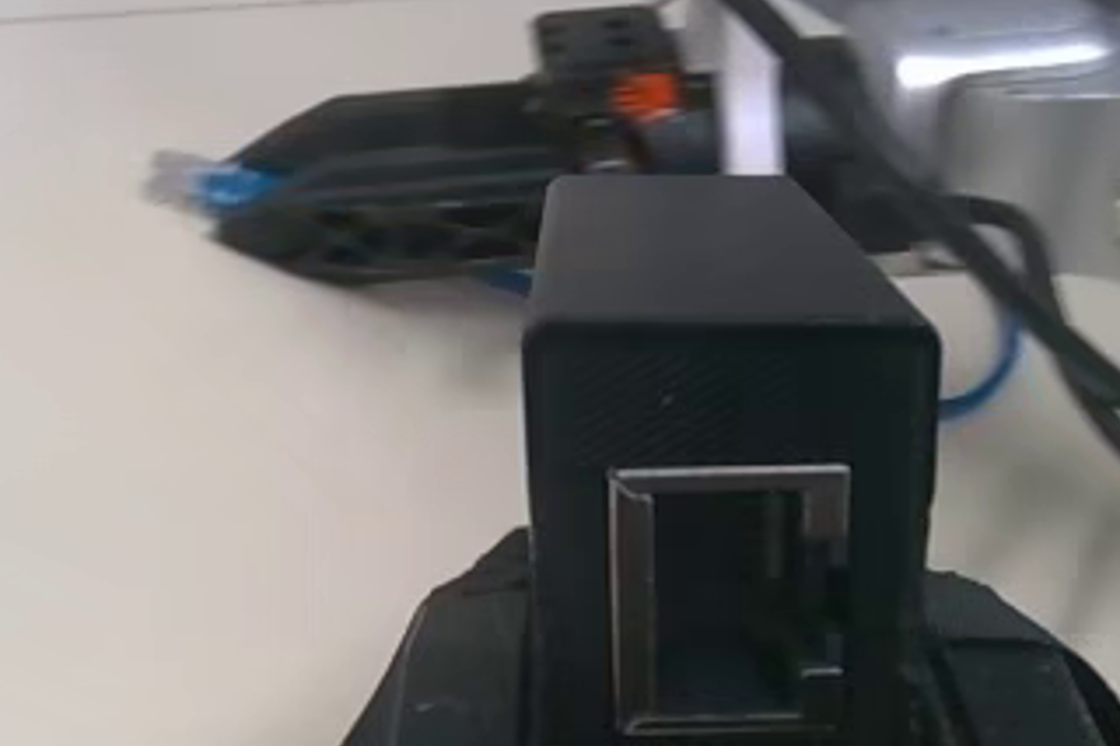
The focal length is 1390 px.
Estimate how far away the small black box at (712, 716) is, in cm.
7.1
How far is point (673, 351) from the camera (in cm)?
7.0
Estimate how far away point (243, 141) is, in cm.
32.7
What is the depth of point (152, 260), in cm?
27.2
